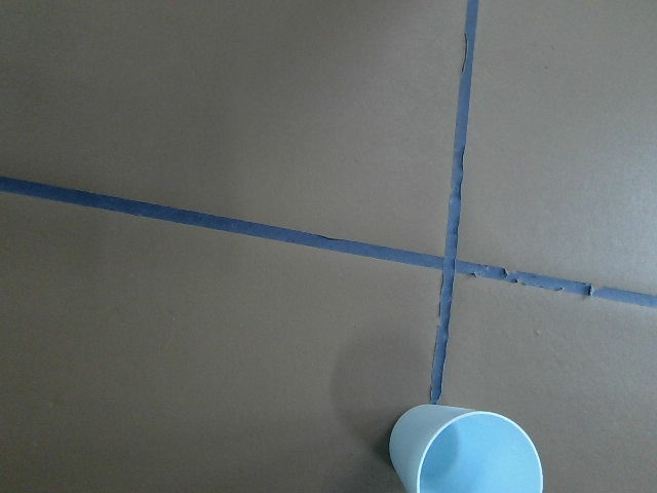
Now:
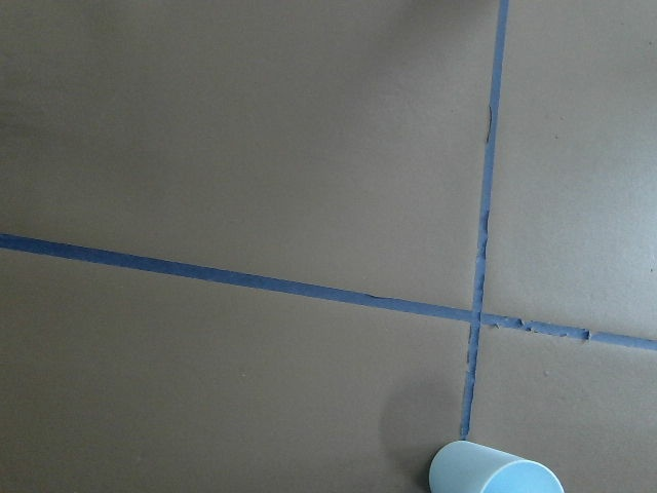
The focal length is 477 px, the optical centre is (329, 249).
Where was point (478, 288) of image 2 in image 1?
[452, 232]
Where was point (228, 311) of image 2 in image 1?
[157, 248]
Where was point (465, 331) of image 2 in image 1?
[436, 280]
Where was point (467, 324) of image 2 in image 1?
[438, 272]
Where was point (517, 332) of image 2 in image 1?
[501, 283]
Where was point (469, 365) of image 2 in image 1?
[441, 318]
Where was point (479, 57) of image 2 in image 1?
out of view
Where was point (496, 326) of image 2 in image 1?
[474, 275]
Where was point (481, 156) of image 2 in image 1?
[455, 87]
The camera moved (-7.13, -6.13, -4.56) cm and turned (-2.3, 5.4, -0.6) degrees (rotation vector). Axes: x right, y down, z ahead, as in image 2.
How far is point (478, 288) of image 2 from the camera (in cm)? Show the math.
Same point in image 1: (452, 232)
Lens distortion: small
Corrected for the turn = (452, 232) rotated by (2.3, -5.4, 0.6) degrees = (406, 214)
Disparity in y = 214 - 288 = -74 px
Pixels from centre = 214 - 249 = -35 px
Depth = (focal length * move down - pixels from centre * move ahead) / disparity = (477 * (-6.13) - (-35) * (-4.56)) / (-74) = (-2924.01 - 159.6) / (-74) = -3083.61 / (-74) = 41.7 cm
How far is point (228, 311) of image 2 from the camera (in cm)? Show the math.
Same point in image 1: (157, 248)
Lens distortion: small
Corrected for the turn = (157, 248) rotated by (2.3, -5.4, 0.6) degrees = (104, 226)
Disparity in x = 104 - 228 = -124 px
Pixels from centre = 104 - 329 = -225 px
Depth = (focal length * move right - pixels from centre * move ahead) / disparity = (477 * (-7.13) - (-225) * (-4.56)) / (-124) = (-3401.01 - 1026) / (-124) = -4427.01 / (-124) = 35.7 cm
